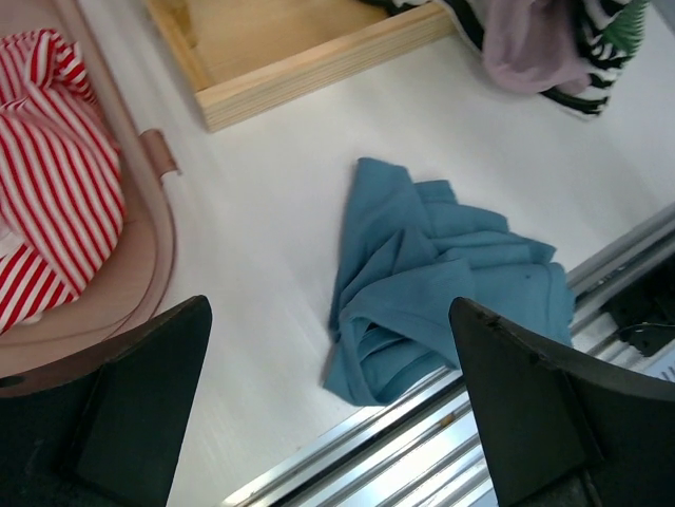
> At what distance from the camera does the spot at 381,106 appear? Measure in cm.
46.0 cm.
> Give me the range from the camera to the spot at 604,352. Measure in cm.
It's about 43.4 cm away.
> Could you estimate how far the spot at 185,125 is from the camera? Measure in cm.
Depth: 42.3 cm.
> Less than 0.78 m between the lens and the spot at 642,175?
yes
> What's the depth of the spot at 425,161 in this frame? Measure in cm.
Estimated at 45.2 cm.
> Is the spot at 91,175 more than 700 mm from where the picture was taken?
no
